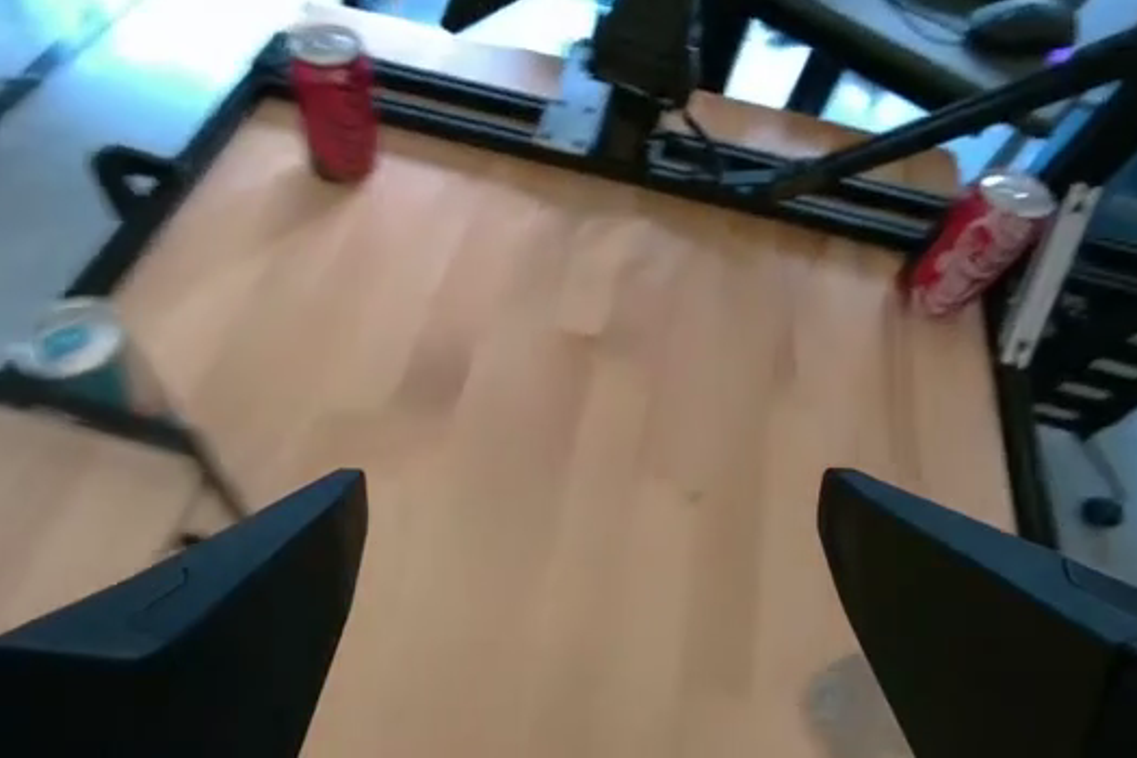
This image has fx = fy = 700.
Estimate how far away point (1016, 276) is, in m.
0.612
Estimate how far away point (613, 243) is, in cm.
63.4
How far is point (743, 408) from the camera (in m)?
0.547
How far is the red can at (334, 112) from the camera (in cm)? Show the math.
Physical size ≈ 12.5 cm
Edges: (325, 24), (341, 180)
Size in pixels = √((341 − 325)² + (180 − 24)²) = 157 px
Distance = focal length × physical size / size in pixels = 700 × 12.5 / 157 = 55.7 cm
